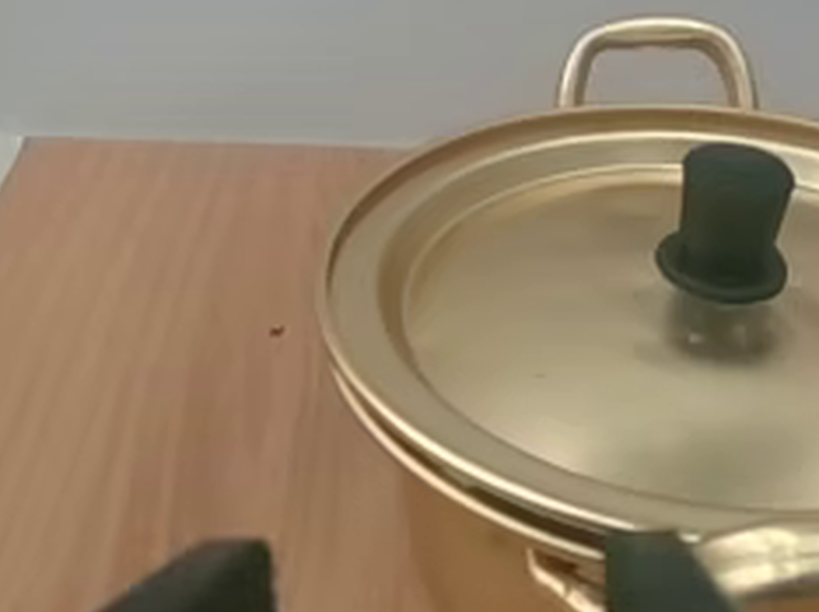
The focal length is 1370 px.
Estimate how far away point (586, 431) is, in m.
0.246
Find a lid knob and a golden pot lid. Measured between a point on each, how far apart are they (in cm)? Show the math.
Lid knob: pixel (736, 190), depth ≈ 27.2 cm
Golden pot lid: pixel (533, 306), depth ≈ 27.7 cm
Gap across the image ≈ 4.7 cm
Depth gap = 27.7 − 27.2 = 0.5 cm
Total distance = √(gap across the image² + depth gap²) = √(4.7² + 0.5²) = 4.7 cm
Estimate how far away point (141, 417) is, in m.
0.352
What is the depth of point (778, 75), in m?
0.484
